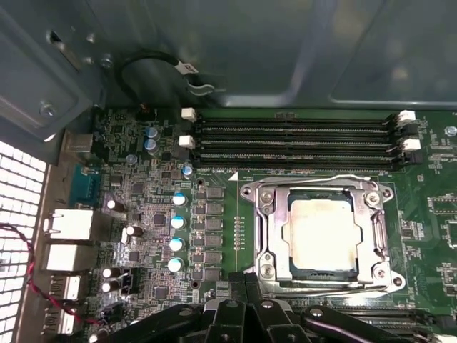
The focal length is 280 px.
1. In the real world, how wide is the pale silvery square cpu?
From the image, the width of the pale silvery square cpu is estimated at 4.8 centimeters.
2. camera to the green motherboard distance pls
The distance from the camera to the green motherboard comes out to 18.7 centimeters.
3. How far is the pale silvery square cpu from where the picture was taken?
From the look of it, the pale silvery square cpu is 17.6 centimeters from the camera.
